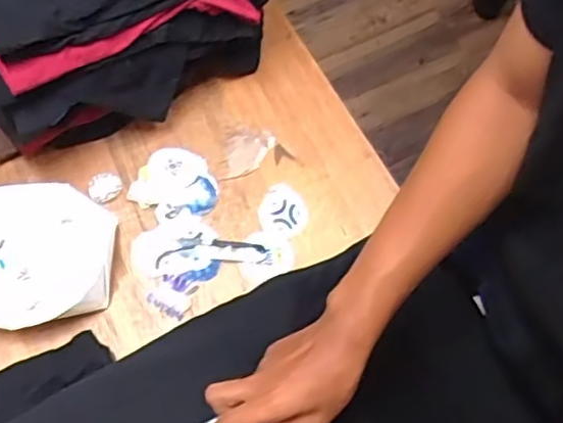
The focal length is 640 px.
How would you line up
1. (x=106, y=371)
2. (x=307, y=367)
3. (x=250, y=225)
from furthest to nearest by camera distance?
(x=250, y=225), (x=106, y=371), (x=307, y=367)

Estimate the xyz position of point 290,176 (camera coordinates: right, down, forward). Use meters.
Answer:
(0.011, -0.045, 0.812)

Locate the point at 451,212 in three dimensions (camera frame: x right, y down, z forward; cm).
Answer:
(13.3, 0.0, 49.9)

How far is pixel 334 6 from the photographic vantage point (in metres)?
1.934

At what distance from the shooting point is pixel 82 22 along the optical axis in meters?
0.691

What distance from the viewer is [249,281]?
0.760m

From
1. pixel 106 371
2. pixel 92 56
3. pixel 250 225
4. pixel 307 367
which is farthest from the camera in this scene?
pixel 250 225

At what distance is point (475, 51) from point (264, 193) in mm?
1268

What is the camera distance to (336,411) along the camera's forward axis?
0.545 meters

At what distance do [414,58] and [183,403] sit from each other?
147.3cm

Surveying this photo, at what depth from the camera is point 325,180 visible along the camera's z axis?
0.812m

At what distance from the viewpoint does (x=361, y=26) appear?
1902 mm

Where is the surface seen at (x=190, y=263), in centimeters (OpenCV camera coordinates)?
(-10.9, 6.2, 76.2)

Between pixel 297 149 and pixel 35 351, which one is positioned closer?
pixel 35 351

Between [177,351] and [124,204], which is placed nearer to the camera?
[177,351]

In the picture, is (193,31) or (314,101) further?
(314,101)

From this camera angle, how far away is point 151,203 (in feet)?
2.588

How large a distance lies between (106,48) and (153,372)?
361 mm

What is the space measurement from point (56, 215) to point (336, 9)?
138.4cm

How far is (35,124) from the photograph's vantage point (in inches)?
28.58

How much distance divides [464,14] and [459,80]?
0.755 feet

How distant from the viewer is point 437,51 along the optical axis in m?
1.844

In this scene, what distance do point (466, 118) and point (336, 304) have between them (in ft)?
0.623
